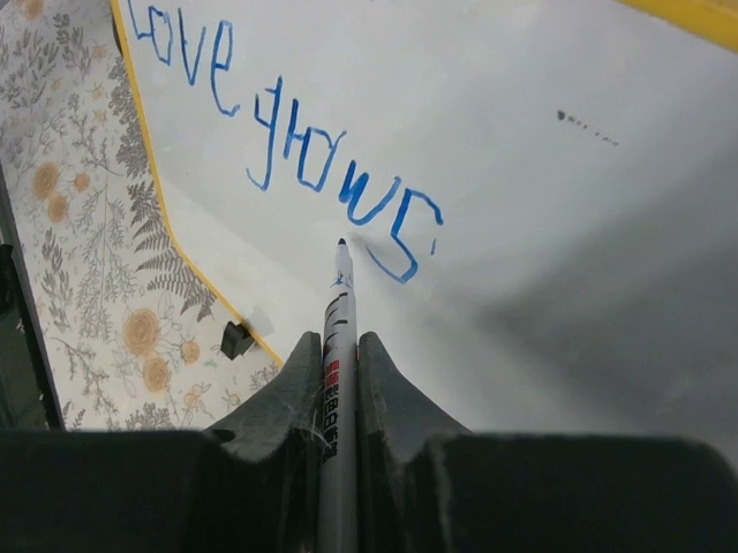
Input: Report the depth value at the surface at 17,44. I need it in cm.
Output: 55.3 cm
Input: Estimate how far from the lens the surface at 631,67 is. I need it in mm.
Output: 99 mm
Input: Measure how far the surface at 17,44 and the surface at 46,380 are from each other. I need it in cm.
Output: 39.2 cm
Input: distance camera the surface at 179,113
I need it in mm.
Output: 258 mm
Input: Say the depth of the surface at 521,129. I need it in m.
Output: 0.122 m
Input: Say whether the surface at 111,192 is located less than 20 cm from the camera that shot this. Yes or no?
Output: No
